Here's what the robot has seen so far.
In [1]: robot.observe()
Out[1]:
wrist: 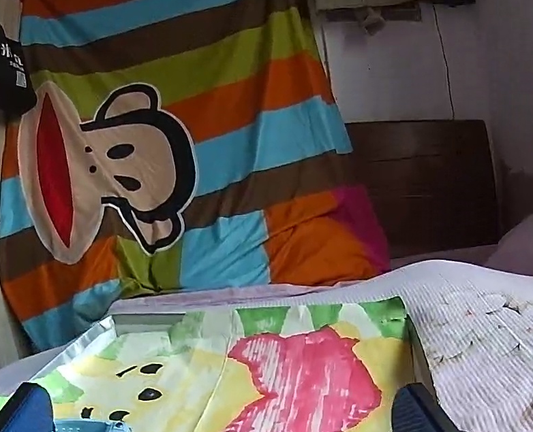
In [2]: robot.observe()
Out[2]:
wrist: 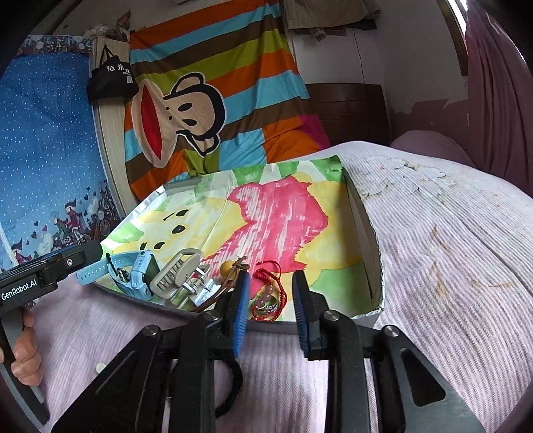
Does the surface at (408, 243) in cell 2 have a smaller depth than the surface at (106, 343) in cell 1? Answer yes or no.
Yes
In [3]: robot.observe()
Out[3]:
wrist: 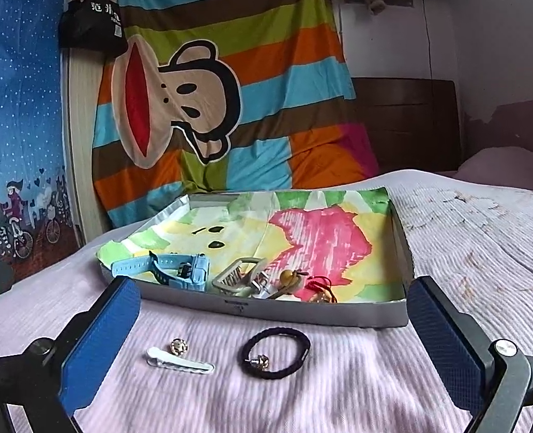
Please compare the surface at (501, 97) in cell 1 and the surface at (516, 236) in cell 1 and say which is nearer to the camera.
The surface at (516, 236) in cell 1
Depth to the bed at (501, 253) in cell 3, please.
Roughly 29.0 cm
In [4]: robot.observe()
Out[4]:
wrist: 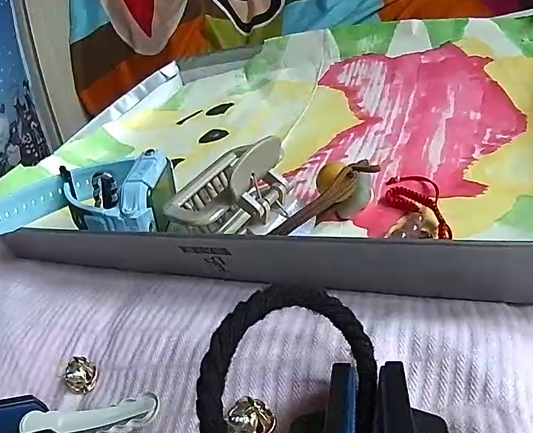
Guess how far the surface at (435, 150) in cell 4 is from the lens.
Roughly 23.6 cm
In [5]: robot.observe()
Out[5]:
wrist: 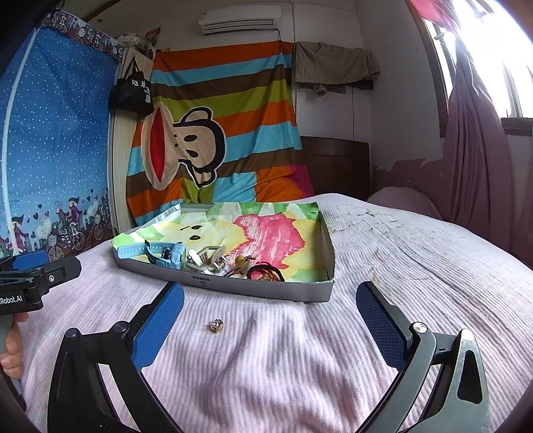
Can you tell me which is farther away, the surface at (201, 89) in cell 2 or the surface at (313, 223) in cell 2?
The surface at (201, 89) in cell 2
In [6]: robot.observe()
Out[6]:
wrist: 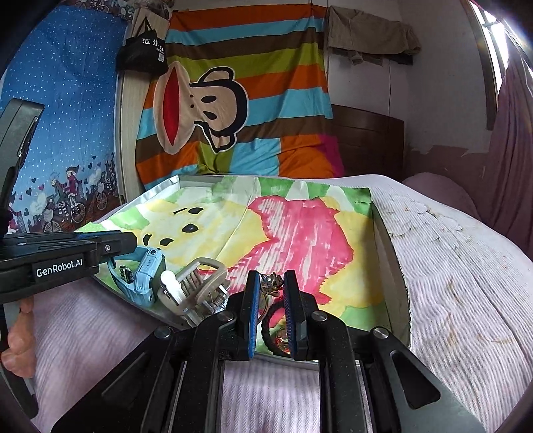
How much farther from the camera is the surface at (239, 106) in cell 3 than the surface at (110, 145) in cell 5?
53.7 cm
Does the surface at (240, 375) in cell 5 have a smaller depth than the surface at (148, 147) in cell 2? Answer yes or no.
Yes
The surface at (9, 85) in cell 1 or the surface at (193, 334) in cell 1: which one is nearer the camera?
The surface at (193, 334) in cell 1
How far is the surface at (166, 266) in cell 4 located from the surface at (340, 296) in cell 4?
Roughly 8.1 cm
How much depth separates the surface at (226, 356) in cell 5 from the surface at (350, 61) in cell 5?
Roughly 114.4 cm
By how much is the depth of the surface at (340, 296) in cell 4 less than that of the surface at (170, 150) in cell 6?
90.1 cm
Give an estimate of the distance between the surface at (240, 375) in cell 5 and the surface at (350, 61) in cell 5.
Roughly 212.0 cm
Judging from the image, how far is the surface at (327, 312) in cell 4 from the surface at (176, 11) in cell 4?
Roughly 125.2 cm
